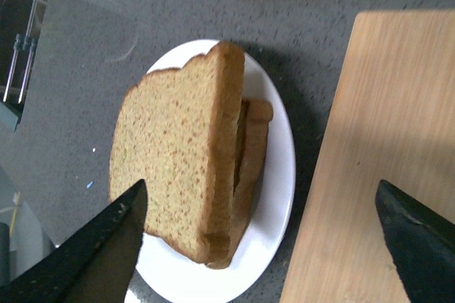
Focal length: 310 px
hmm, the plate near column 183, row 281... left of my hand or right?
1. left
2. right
1. left
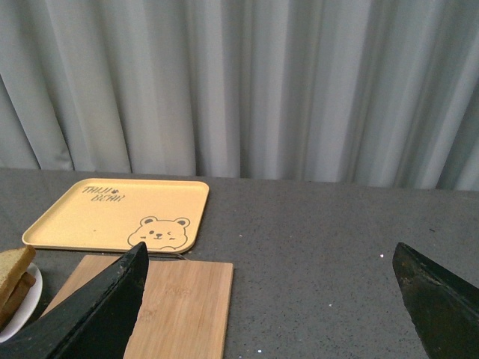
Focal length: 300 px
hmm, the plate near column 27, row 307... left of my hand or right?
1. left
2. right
1. left
